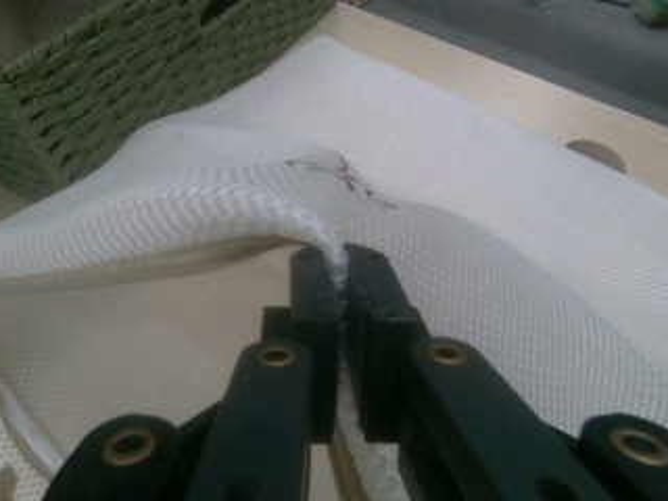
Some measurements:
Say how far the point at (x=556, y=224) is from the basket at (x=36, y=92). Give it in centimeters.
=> 33.6 centimeters
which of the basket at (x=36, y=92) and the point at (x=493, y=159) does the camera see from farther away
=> The point at (x=493, y=159)
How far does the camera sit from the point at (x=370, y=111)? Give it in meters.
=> 0.381 meters
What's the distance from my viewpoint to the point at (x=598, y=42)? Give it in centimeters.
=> 177.4 centimeters
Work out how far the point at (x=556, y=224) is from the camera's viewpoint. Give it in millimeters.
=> 337 millimeters
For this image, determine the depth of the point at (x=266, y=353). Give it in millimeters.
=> 72 millimeters
